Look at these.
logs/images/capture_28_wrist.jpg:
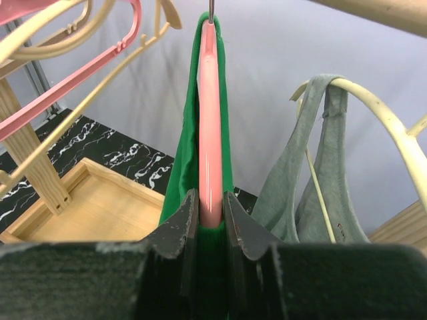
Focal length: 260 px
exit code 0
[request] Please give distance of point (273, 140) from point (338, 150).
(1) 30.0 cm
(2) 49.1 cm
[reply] (1) 30.0 cm
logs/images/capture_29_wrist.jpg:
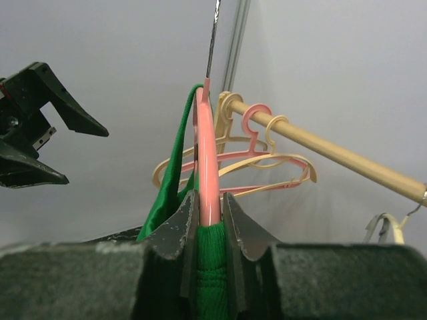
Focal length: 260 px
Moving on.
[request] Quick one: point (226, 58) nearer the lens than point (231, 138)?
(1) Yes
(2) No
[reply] (2) No
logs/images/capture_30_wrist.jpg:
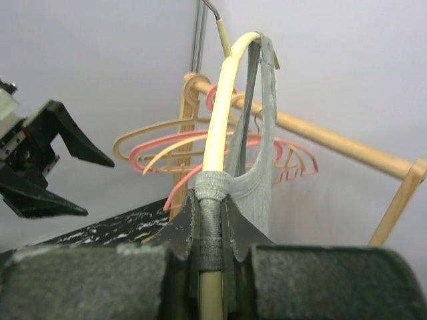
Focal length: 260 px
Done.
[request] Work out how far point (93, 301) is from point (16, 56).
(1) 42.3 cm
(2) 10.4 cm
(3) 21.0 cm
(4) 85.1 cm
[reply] (4) 85.1 cm
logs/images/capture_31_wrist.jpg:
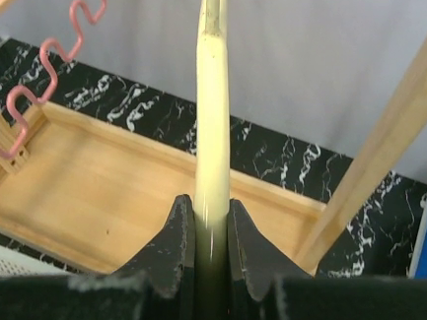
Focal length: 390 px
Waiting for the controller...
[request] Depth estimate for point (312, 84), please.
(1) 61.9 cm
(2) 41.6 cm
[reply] (1) 61.9 cm
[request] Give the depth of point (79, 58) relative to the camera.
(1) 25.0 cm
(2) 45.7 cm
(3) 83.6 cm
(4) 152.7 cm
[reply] (3) 83.6 cm
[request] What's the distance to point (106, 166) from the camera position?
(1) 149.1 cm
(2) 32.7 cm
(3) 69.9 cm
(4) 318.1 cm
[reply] (3) 69.9 cm
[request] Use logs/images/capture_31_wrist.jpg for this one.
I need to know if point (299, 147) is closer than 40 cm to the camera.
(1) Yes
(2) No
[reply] (2) No
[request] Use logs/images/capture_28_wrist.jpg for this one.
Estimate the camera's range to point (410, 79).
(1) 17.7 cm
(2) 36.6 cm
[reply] (2) 36.6 cm
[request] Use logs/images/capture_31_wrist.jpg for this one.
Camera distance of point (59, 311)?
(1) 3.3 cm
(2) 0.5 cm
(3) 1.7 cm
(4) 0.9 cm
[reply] (1) 3.3 cm
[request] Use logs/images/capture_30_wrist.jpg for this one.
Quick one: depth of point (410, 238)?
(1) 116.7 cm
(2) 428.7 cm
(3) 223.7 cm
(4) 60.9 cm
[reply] (4) 60.9 cm
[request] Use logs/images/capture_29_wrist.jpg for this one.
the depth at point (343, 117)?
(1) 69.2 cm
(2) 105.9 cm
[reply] (1) 69.2 cm
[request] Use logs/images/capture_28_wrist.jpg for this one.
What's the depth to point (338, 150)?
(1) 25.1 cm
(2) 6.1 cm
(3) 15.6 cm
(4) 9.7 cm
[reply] (1) 25.1 cm
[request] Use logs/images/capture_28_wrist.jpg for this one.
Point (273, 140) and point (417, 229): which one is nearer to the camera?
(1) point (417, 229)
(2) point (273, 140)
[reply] (1) point (417, 229)
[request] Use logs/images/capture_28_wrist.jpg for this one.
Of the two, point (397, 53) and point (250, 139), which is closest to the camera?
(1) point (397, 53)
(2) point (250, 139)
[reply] (1) point (397, 53)
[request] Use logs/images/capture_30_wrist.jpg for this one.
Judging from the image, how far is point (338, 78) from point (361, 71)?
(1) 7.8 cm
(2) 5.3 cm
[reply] (2) 5.3 cm
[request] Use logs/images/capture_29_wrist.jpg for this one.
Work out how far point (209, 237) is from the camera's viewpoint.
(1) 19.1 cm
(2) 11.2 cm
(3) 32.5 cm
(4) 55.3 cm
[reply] (2) 11.2 cm
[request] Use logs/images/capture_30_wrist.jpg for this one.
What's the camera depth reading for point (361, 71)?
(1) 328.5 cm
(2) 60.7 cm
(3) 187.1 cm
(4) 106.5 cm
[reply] (2) 60.7 cm
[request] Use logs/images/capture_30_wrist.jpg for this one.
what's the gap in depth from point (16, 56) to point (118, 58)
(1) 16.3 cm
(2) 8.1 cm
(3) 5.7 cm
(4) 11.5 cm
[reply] (1) 16.3 cm
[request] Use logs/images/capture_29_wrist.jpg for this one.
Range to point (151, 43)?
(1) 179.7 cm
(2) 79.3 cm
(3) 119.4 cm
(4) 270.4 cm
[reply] (2) 79.3 cm
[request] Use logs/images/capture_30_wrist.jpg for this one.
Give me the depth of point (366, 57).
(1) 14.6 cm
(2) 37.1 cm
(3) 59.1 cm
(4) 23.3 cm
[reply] (3) 59.1 cm
